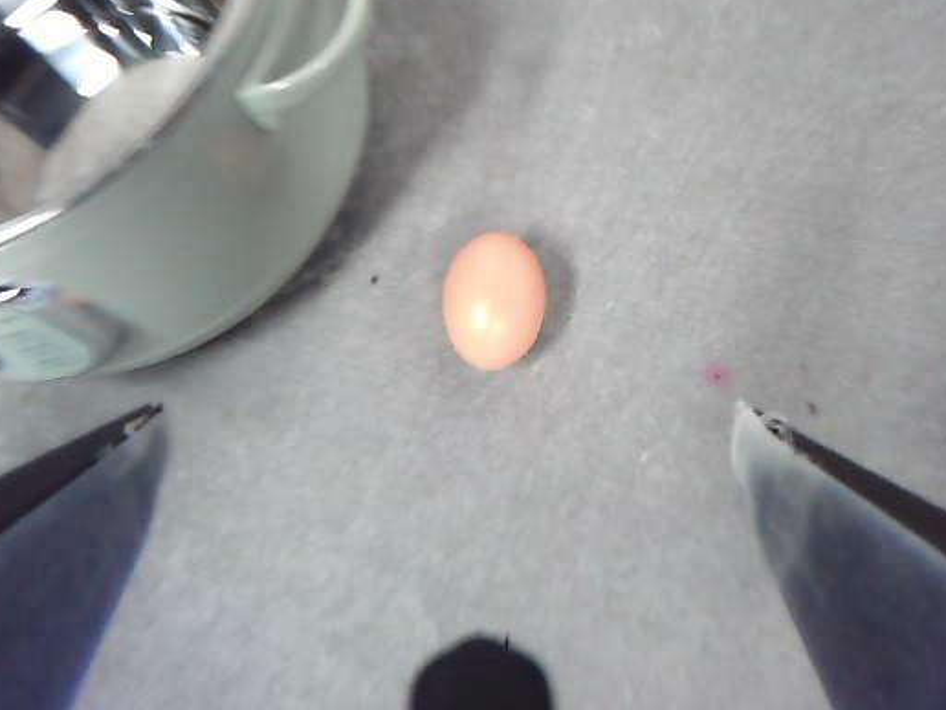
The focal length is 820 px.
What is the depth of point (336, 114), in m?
0.344
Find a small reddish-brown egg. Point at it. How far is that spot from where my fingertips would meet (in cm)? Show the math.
Where the fingertips would meet: pixel (470, 426), depth ≈ 13.4 cm
Small reddish-brown egg: pixel (495, 299), depth ≈ 32.9 cm
Ahead = object depth - fingertip depth = 32.9 - 13.4 = 19.5 cm
Right of the fingertips ≈ 1.0 cm
Down from the fingertips ≈ -1.3 cm
Straight-line distance = √(ahead² + right² + down²) = √(19.5² + 1.0² + (-1.3)²) = 19.6 cm
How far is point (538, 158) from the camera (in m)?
0.392
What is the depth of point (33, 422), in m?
0.391
